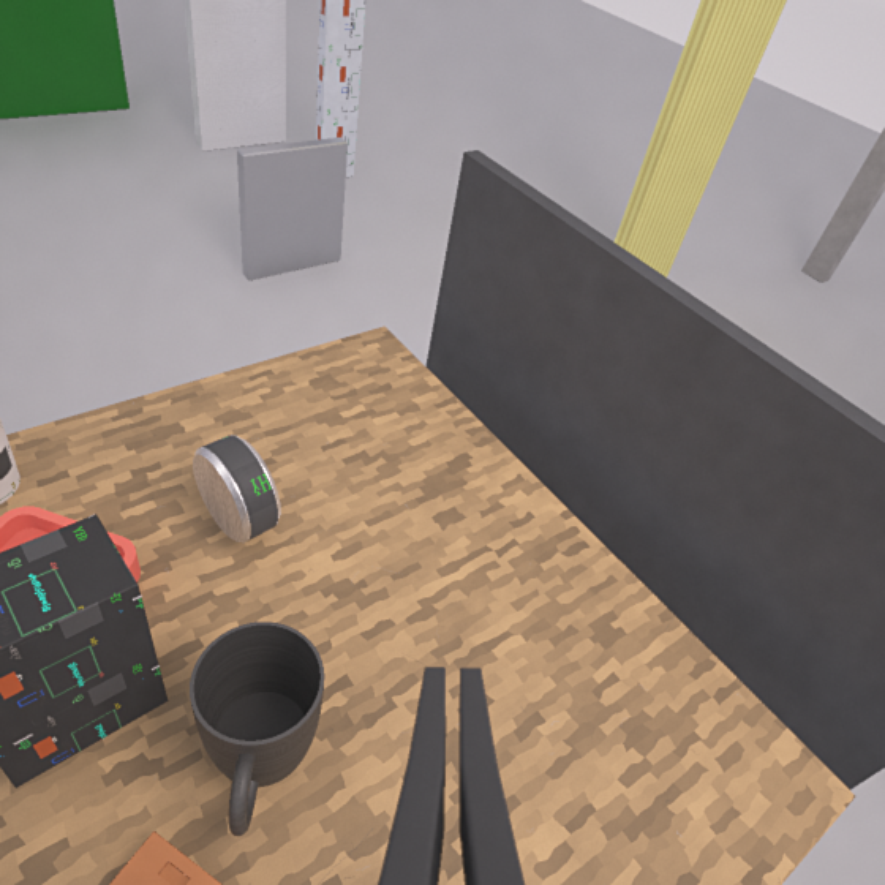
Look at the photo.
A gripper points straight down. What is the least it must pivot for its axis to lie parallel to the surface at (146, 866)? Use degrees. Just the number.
90
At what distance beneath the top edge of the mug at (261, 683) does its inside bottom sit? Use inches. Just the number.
3.2
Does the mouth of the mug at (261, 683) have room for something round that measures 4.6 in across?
Nope
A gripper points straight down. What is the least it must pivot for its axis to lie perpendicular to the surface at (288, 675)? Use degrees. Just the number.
84
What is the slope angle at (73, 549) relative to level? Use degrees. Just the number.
0
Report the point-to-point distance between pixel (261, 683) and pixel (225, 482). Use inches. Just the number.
5.9
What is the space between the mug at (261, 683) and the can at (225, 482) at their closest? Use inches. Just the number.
4.3
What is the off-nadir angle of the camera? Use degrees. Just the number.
46
